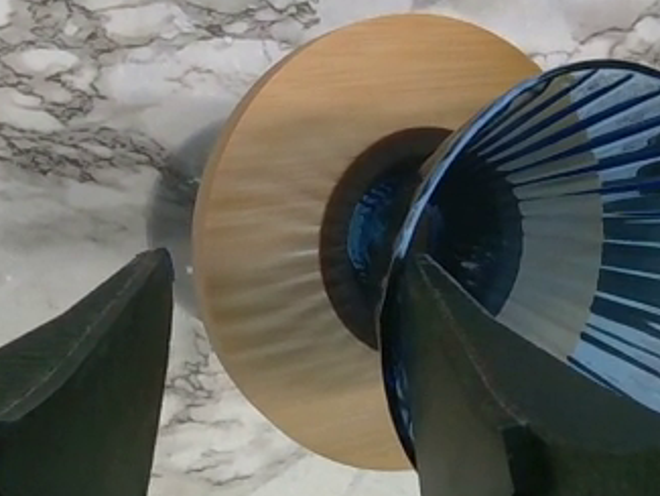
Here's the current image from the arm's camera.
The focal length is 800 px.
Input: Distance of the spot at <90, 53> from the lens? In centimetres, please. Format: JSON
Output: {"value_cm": 30.5}
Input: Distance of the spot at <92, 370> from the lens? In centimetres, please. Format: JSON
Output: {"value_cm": 9.7}
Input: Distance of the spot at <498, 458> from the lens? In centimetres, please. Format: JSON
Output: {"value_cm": 7.0}
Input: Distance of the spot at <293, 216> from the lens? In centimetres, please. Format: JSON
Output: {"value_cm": 19.4}
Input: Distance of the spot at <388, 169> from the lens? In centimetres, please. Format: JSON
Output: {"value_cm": 20.3}
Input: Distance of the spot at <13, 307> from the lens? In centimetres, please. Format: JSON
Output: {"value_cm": 30.5}
